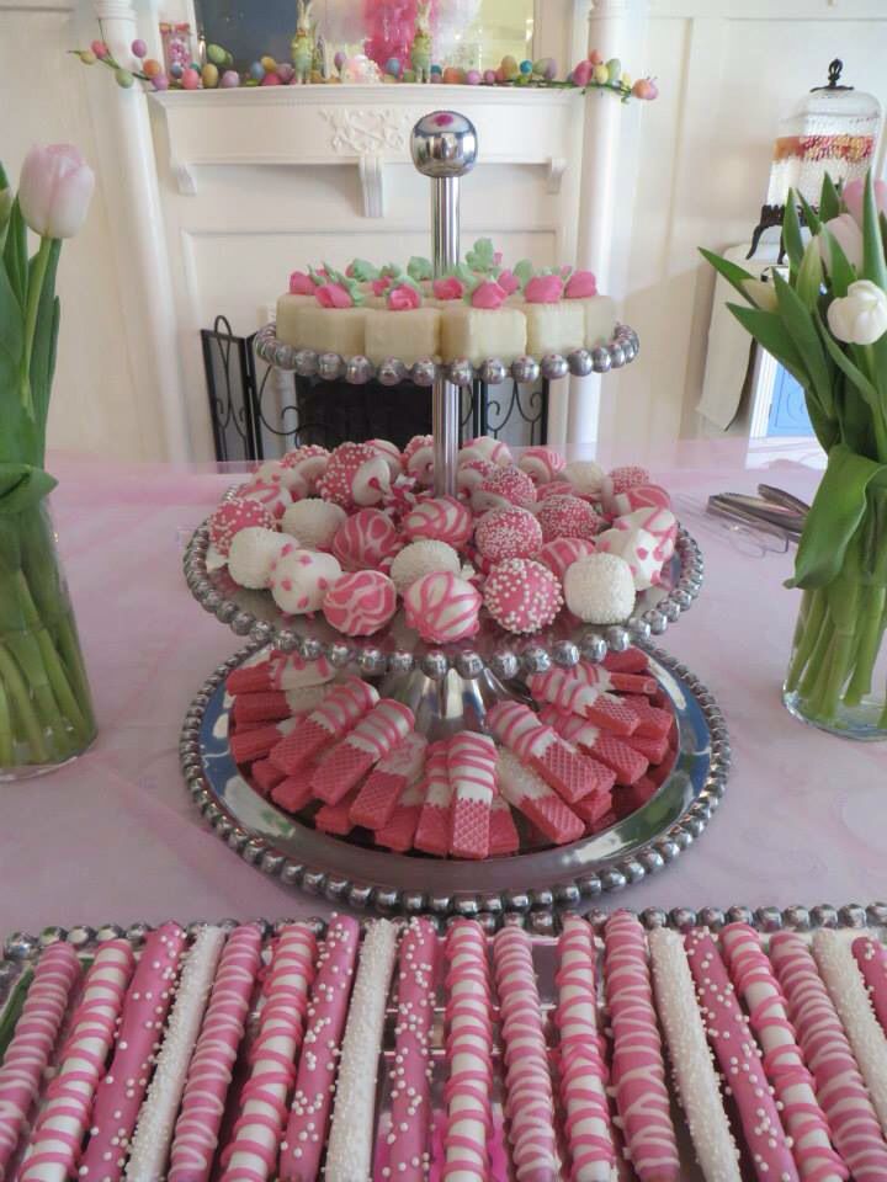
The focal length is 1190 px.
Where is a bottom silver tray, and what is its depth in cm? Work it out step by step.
Location: (457, 877)
Edge pixels: (213, 825), (708, 818)
Size in the image = √((708 - 213)² + (825 - 818)²) = 495 px
Actual size ≈ 32.3 cm
Depth = focal length × actual size / size in the image = 1190 × 32.3 / 495 = 77.7 cm
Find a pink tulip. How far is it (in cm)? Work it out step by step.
Location: (56, 190)
Edge pixels: (54, 237), (56, 144)
Size in the image = √((56 - 54)² + (237 - 144)²) = 93 px
Actual size ≈ 5.7 cm
Depth = focal length × actual size / size in the image = 1190 × 5.7 / 93 = 72.9 cm
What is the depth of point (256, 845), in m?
0.785
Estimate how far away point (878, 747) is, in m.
0.908
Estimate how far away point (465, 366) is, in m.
0.747
